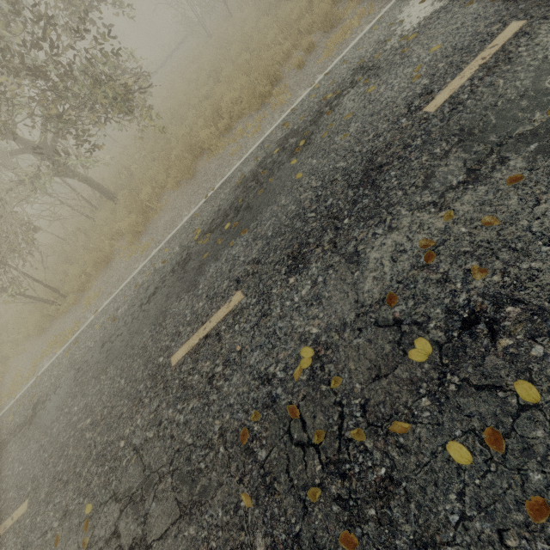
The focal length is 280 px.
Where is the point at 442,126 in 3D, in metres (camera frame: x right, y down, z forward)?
(2.04, -1.81, 3.35)

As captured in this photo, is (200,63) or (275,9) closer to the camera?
(275,9)

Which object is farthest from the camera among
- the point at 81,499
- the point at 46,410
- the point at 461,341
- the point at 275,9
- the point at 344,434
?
the point at 275,9

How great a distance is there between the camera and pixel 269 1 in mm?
13633

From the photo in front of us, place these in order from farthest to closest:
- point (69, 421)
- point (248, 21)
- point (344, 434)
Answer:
point (248, 21) → point (69, 421) → point (344, 434)

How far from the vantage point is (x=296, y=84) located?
286 inches

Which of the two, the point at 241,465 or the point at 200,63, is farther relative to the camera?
the point at 200,63

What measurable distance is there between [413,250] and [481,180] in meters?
0.95

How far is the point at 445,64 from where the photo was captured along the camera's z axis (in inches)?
152

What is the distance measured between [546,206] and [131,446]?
5361 millimetres

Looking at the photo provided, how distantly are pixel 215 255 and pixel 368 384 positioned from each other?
3.39 m

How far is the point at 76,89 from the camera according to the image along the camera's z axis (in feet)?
23.0

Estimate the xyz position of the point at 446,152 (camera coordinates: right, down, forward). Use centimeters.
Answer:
(196, -140, 314)

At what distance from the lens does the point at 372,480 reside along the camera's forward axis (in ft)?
6.96

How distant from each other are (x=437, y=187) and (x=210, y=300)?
11.1ft

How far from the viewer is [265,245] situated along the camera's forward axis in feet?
13.8

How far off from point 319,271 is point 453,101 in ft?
8.92

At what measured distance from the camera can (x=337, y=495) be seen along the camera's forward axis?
220cm

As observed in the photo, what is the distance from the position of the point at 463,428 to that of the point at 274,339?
6.23ft

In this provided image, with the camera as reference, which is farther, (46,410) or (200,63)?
(200,63)

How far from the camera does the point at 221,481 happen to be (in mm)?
2793

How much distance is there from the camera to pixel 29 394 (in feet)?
22.7

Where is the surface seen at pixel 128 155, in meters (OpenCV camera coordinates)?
(-7.15, -5.81, 13.41)
